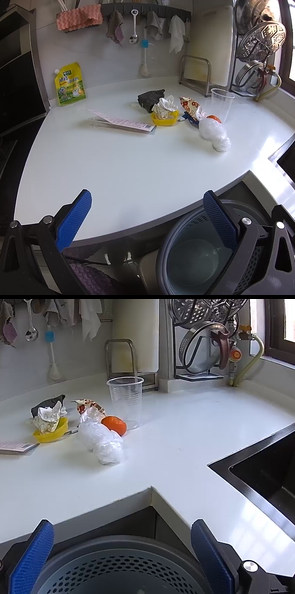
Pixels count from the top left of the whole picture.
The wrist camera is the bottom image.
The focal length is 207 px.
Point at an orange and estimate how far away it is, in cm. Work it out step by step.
Position in the image: (115, 424)
Edge pixels: (103, 417), (126, 430)
Apparent span = sqrt((126 - 103)^2 + (430 - 417)^2) = 26 px
Real span: about 4.8 cm
Distance = focal length * real span / apparent span = 207 * 4.8 / 26 = 38.2 cm
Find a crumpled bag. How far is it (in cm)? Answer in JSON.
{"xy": [102, 443], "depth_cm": 29.9}
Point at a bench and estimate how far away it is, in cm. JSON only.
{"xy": [41, 486], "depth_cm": 28.6}
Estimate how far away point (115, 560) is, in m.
0.306
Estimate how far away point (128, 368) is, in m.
0.587
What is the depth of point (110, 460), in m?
0.308
